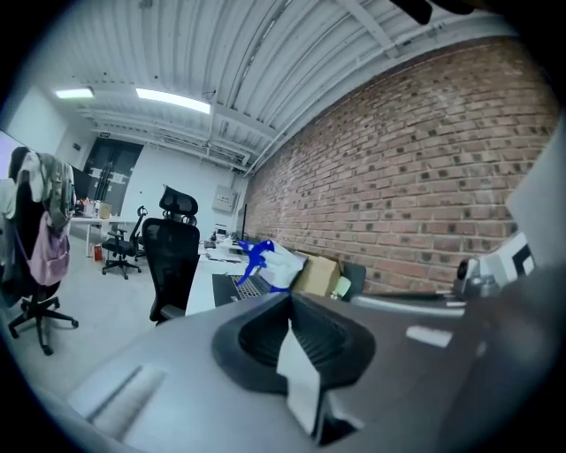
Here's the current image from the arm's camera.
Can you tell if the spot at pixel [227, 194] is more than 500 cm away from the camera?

no

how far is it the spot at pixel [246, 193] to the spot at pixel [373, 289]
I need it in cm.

318

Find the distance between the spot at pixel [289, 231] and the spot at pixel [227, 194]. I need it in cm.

240

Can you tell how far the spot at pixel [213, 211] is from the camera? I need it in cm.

287

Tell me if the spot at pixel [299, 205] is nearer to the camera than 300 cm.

yes

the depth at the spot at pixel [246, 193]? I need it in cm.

317

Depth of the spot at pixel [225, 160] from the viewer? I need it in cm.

275

